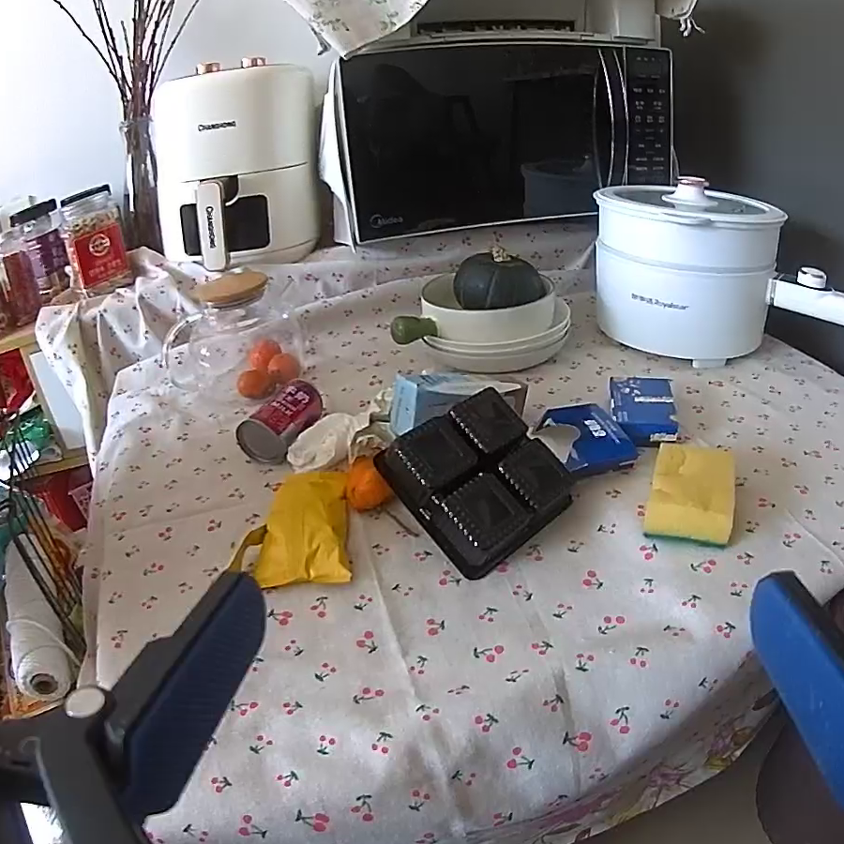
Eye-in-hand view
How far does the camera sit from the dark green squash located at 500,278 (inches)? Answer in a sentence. In camera coordinates, the dark green squash located at 500,278 has a depth of 24.0 inches.
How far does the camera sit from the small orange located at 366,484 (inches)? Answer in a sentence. In camera coordinates, the small orange located at 366,484 has a depth of 16.7 inches.
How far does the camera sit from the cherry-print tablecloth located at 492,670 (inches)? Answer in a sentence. In camera coordinates, the cherry-print tablecloth located at 492,670 has a depth of 12.4 inches.
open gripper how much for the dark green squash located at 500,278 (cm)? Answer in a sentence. The span of the dark green squash located at 500,278 from edge to edge is 9.8 centimeters.
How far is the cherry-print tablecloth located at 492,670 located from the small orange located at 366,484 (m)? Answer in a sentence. Going straight from the cherry-print tablecloth located at 492,670 to the small orange located at 366,484 covers 0.176 meters.
